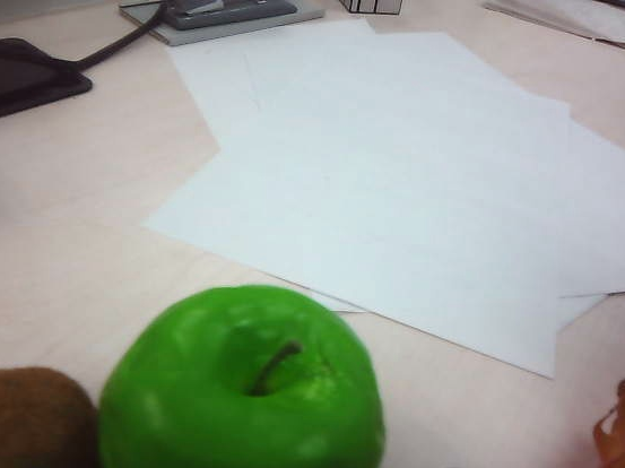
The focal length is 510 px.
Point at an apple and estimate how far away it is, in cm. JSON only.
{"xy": [243, 434], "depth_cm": 11.8}
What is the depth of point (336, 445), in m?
0.122
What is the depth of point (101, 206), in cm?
27.7
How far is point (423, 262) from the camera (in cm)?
27.1
